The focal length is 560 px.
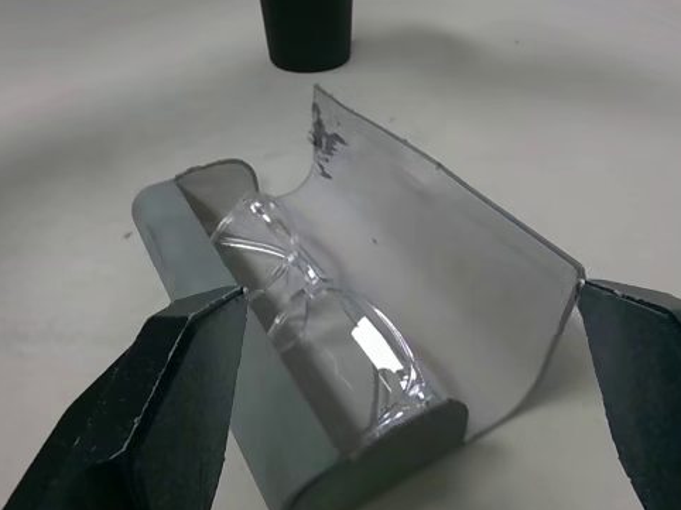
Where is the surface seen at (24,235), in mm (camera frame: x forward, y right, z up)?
(258, -147, 9)

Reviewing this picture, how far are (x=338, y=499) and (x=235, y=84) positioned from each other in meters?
0.30

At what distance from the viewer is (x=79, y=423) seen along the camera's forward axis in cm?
6.3

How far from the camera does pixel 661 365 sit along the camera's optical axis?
0.247 feet

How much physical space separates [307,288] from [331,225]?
1.61 inches

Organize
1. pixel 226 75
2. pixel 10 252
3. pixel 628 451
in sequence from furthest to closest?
pixel 226 75 → pixel 10 252 → pixel 628 451

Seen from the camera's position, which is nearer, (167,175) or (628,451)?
(628,451)

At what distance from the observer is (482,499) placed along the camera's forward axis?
0.504 ft

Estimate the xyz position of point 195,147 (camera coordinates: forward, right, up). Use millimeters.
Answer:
(309, -81, 60)

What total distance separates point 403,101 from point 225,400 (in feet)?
0.95

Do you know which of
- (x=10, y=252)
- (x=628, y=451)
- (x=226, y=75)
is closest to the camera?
(x=628, y=451)

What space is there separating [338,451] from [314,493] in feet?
0.04

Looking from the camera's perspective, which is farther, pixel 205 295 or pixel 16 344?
pixel 16 344

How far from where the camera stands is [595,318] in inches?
3.74

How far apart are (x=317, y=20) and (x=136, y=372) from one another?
33.8cm

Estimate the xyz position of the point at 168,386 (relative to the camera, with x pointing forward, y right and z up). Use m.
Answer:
(0.067, -0.021, -0.016)

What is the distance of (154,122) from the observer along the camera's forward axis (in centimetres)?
33.5

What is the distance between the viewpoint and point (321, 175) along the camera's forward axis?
0.25 m

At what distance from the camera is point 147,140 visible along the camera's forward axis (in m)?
0.32

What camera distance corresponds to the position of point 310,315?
0.19m

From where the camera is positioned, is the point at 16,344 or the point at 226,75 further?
the point at 226,75

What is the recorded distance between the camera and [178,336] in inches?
2.94

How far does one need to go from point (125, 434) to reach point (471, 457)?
0.413ft
